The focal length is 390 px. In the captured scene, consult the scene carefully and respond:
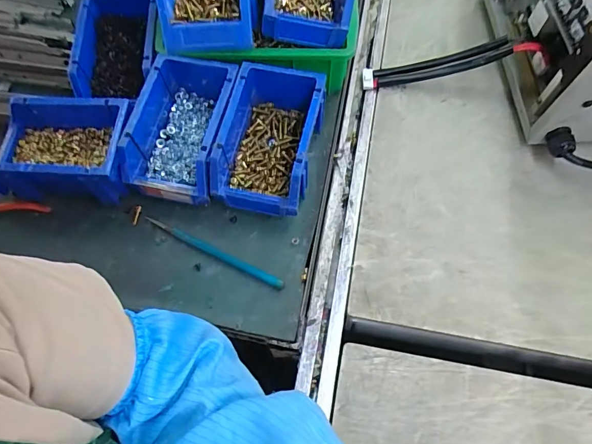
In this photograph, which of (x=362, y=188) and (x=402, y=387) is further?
(x=362, y=188)

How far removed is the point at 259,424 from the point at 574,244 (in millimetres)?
426

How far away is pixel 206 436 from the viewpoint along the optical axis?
0.240 meters

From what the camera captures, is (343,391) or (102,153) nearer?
(343,391)

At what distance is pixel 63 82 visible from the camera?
538 millimetres

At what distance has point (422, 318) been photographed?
0.425m

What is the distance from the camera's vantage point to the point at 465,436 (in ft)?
1.240

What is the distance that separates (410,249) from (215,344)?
264mm

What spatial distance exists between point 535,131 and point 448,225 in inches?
6.17

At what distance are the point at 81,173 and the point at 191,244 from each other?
0.134 m

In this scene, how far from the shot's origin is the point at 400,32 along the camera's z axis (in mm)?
610

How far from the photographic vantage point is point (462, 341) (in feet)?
1.406

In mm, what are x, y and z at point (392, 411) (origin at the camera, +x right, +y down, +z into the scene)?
(98, 193, 389)

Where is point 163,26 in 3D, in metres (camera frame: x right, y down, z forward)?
(-0.154, -0.227, 0.462)

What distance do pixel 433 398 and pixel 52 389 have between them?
0.344m

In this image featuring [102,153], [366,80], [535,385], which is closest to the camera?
[535,385]

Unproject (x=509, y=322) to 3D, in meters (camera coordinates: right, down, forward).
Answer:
(0.233, 0.110, 0.422)

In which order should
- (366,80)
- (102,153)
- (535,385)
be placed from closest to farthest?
1. (535,385)
2. (102,153)
3. (366,80)

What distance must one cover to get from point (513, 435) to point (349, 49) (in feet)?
1.477

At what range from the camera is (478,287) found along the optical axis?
441mm

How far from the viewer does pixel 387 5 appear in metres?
0.619

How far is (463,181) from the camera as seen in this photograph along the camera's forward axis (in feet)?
1.641

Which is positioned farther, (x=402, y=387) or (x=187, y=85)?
(x=187, y=85)
